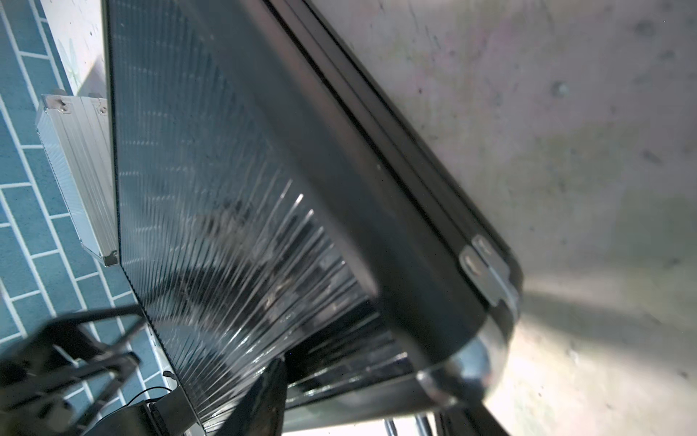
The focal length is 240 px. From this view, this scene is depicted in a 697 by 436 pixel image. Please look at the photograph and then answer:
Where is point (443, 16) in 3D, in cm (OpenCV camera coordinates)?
(3.6, -7.2, 9.2)

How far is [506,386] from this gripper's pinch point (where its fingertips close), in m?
0.078

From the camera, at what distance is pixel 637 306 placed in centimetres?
8.1

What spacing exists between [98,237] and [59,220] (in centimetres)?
31.5

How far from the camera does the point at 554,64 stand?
78 mm

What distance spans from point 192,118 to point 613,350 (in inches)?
7.03

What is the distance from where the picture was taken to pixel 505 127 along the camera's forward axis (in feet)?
0.295

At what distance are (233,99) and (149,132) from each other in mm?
88

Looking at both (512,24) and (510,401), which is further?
(510,401)

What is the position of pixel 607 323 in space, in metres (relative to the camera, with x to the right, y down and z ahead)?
(0.092, 0.034, 0.086)

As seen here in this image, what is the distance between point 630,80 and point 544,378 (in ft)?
0.344

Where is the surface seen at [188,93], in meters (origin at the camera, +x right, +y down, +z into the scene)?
(-0.062, -0.047, 0.096)

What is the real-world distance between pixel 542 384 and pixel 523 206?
0.239ft

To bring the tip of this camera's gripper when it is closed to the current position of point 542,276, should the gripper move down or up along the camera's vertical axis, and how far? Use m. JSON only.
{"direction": "up", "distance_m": 0.031}

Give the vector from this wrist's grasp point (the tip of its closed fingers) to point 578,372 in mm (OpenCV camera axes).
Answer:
(89, 4, 0)

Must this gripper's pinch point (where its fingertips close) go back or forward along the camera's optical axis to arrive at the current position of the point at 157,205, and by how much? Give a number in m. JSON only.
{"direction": "forward", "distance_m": 0.062}

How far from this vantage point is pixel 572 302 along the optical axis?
0.091m

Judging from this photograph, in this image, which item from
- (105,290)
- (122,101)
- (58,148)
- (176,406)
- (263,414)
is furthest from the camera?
(105,290)

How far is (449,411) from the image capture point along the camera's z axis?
2.49 inches

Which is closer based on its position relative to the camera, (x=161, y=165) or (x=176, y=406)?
(x=161, y=165)

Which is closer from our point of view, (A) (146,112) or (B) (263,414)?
(B) (263,414)

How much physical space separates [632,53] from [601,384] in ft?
0.346

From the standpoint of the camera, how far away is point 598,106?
0.246ft

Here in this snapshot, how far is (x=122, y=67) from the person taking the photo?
133 mm

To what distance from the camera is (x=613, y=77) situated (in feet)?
0.236

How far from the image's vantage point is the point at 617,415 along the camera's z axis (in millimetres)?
92

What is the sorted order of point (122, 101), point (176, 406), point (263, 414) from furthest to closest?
1. point (176, 406)
2. point (122, 101)
3. point (263, 414)
